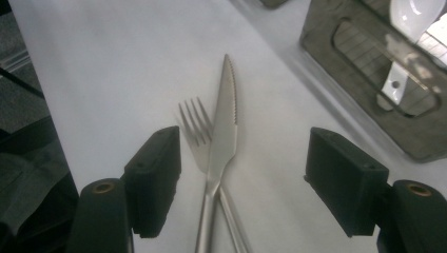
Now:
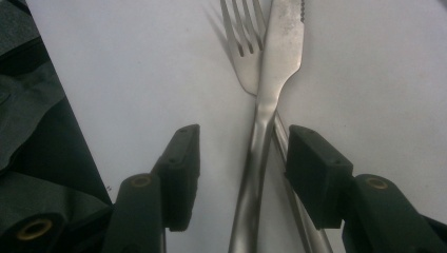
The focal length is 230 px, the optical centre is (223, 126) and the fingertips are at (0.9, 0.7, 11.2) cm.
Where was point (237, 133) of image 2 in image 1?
[195, 201]
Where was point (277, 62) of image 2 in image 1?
[222, 148]
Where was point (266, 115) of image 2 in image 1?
[213, 187]
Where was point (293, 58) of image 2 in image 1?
[232, 145]
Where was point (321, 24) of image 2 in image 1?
[250, 123]
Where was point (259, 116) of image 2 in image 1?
[209, 187]
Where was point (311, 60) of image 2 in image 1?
[244, 146]
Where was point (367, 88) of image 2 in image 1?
[283, 165]
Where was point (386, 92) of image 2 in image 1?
[295, 168]
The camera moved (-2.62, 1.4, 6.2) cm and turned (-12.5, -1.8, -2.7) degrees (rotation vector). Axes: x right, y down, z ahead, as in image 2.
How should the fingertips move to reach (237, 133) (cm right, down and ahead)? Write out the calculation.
Same point in image 1: (195, 201)
Lens distortion: small
Without the rotation = (195, 201) rotated by (12.5, 1.8, 2.7) degrees = (201, 147)
Shift in x = 201 - 237 = -36 px
Pixels from centre = 201 - 223 = -22 px
Depth = (focal length * move right - pixels from centre * move ahead) / shift = (230 * (-2.62) - (-22) * 6.2) / (-36) = (-602.6 - (-136.4)) / (-36) = -466.2 / (-36) = 12.9 cm
Right of the camera = (x - centre x) * depth / focal length = (237 - 223) * 12.9 / 230 = 0.8 cm
Down from the camera = (y - centre y) * depth / focal length = (133 - 126) * 12.9 / 230 = 0.4 cm
From the fingertips = (right, down, depth) - fingertips = (0.8, 0.4, 12.9) - (0.9, 0.7, 11.2) = (-0.1, -0.3, 1.7) cm
Would the fingertips close on that exact spot? no
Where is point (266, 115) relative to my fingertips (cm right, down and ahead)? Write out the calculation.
Same point in image 1: (213, 187)
Lens distortion: small
Without the rotation = (213, 187) rotated by (12.5, 1.8, 2.7) degrees = (219, 135)
Shift in x = 219 - 266 = -47 px
Pixels from centre = 219 - 223 = -4 px
Depth = (focal length * move right - pixels from centre * move ahead) / shift = (230 * (-2.62) - (-4) * 6.2) / (-47) = (-602.6 - (-24.8)) / (-47) = -577.8 / (-47) = 12.3 cm
Right of the camera = (x - centre x) * depth / focal length = (266 - 223) * 12.3 / 230 = 2.3 cm
Down from the camera = (y - centre y) * depth / focal length = (115 - 126) * 12.3 / 230 = -0.6 cm
From the fingertips = (right, down, depth) - fingertips = (2.3, -0.6, 12.3) - (0.9, 0.7, 11.2) = (1.4, -1.3, 1.1) cm
Would the fingertips close on that exact spot? maybe
